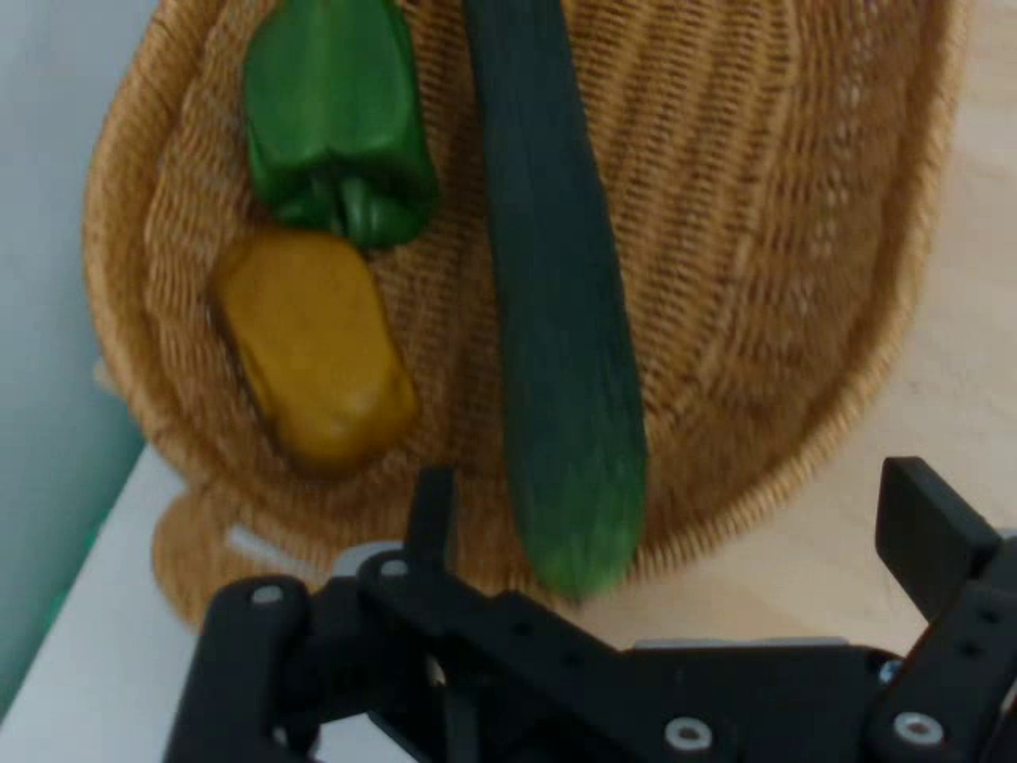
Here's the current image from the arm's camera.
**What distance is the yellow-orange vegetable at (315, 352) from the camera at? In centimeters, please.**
30.6 centimeters.

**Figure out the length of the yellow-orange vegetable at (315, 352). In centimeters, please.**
8.7 centimeters.

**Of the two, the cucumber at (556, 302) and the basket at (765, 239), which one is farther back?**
The basket.

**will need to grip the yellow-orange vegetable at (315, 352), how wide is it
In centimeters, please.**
4.8 centimeters.

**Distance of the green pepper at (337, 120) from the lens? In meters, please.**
0.321 meters.

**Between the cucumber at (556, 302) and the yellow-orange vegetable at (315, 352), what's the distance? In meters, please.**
0.083 meters.

